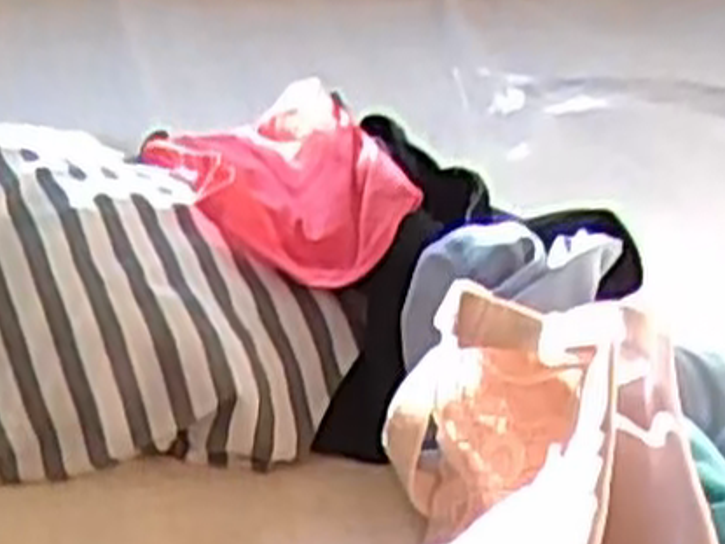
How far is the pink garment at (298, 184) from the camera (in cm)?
83.9
